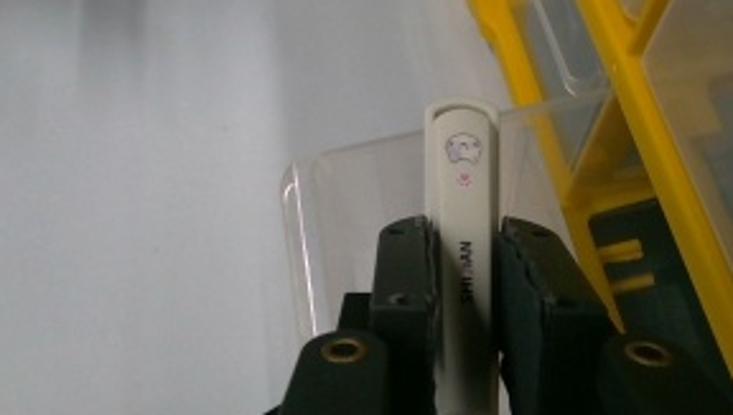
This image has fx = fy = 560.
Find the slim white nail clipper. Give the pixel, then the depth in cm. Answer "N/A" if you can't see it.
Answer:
(464, 260), 9 cm
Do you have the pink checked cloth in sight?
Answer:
no
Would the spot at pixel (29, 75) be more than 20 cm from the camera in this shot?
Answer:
yes
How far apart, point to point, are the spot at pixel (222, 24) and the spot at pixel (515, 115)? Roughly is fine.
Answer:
23 cm
